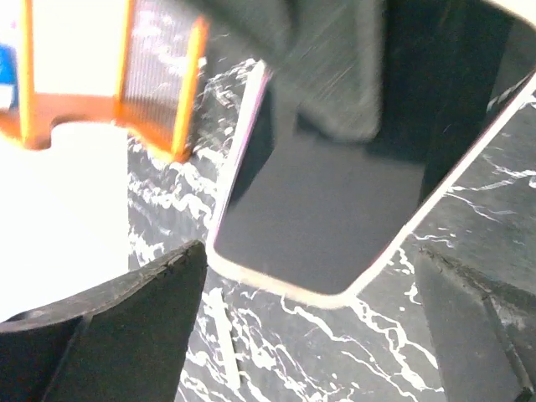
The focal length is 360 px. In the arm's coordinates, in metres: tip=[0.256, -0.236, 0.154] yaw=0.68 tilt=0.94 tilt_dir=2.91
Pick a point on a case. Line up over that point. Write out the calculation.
Case: pixel (327, 209)
Going straight down, the gripper lands at: (310, 247)
Error right in the picture ≈ 0.012 m
Error up in the picture ≈ 0.018 m
Picture right, in the arm's axes = (cos(yaw), sin(yaw)) = (cos(0.68), sin(0.68)) = (0.778, 0.629)
Picture up, in the arm's axes = (-sin(yaw), cos(yaw)) = (-0.629, 0.778)
Move = error right × picture right + error up × picture up = 0.012 × (0.778, 0.629) + 0.018 × (-0.629, 0.778) = (-0.002, 0.022) m
Target = tip + move = (0.256, -0.236) + (-0.002, 0.022) = (0.254, -0.214) m
Distance to move = √((-0.002)² + 0.022²) = 0.022 m
Lined up to begin with (within 0.02 m)? 0.022 ≥ 0.02, so no
